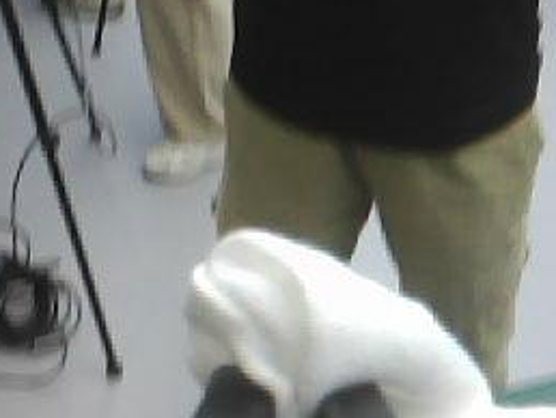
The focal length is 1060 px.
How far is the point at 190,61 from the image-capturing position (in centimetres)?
238.9

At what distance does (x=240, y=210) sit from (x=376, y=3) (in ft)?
1.133

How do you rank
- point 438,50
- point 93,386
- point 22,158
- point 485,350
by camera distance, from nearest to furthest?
1. point 438,50
2. point 485,350
3. point 93,386
4. point 22,158

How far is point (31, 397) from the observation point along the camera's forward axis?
6.548ft

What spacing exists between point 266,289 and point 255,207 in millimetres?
1093

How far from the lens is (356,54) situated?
39.90 inches

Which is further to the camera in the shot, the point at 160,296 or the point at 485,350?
the point at 160,296

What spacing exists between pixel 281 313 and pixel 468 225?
3.368 feet

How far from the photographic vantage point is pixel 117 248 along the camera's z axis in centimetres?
234.0

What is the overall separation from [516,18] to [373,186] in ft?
0.807

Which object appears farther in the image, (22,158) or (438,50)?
(22,158)

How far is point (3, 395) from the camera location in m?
2.003

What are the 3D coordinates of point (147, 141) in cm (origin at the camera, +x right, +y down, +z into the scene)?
(-33.0, -17.3, 269.0)

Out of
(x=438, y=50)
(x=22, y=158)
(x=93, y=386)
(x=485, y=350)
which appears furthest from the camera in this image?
(x=22, y=158)

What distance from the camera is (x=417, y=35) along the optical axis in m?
0.988

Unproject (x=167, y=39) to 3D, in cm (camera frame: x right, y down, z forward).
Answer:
(-24.8, -38.0, 237.0)

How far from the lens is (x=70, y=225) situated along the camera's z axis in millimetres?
1937

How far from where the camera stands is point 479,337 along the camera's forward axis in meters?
1.226

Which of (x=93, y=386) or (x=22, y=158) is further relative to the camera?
(x=22, y=158)

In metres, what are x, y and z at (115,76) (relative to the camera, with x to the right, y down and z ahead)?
(-0.454, -0.371, 2.966)

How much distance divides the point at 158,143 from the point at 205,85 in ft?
0.963

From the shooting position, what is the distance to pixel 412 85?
1020 mm

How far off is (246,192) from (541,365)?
3.293 feet
